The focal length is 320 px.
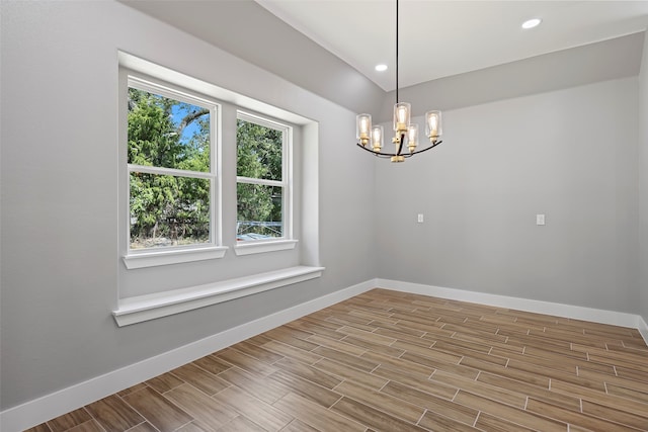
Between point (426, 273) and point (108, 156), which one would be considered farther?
point (426, 273)

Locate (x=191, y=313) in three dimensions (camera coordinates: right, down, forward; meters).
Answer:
(-1.10, 0.81, 2.67)

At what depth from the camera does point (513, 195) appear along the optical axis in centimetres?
414

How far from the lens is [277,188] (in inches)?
160

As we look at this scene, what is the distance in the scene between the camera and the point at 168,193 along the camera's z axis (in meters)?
2.90

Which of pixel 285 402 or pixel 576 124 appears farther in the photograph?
pixel 576 124

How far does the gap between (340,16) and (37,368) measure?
3.49 metres

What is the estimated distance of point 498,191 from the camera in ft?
13.9

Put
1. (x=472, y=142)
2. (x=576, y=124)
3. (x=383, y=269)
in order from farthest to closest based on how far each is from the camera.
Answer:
1. (x=383, y=269)
2. (x=472, y=142)
3. (x=576, y=124)

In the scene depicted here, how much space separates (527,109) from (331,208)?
9.04ft

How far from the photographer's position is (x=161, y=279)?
2.75 meters

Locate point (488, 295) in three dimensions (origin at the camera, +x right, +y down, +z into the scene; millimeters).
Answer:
(2214, 1076, 4320)

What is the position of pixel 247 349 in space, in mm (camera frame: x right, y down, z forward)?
(-690, 1206, 2898)

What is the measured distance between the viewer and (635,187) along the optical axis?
347 cm

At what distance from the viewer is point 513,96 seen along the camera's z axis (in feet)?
13.4

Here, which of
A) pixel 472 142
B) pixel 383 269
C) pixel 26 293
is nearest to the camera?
pixel 26 293

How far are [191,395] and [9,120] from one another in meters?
1.98

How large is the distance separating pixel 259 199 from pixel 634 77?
4.32 metres

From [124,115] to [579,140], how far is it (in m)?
4.71

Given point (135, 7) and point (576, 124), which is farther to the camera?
point (576, 124)

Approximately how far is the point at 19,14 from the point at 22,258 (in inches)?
54.3

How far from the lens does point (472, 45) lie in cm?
345

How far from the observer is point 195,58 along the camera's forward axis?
2.69 m
